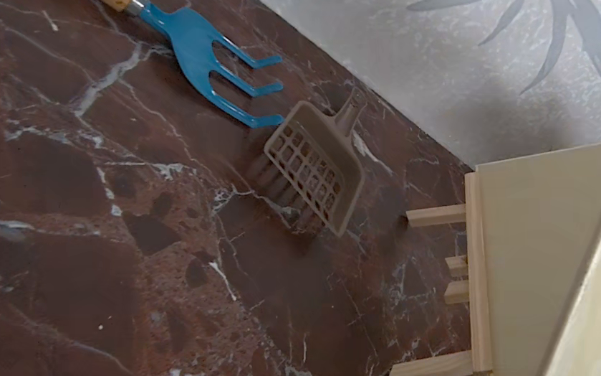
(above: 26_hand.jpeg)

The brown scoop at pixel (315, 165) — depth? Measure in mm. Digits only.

441

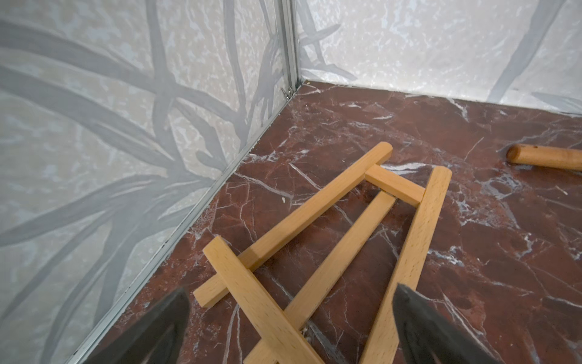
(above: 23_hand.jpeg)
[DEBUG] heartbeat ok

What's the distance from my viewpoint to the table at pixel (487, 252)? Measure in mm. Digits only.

206

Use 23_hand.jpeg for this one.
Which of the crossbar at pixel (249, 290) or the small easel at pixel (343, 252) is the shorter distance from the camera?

crossbar

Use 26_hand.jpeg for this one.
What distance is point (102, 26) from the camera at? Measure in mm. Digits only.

354

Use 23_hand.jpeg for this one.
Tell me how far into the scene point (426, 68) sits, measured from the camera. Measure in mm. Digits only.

375

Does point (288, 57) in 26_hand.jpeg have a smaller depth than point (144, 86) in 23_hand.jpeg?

No

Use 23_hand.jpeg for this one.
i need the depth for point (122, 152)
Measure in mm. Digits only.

238

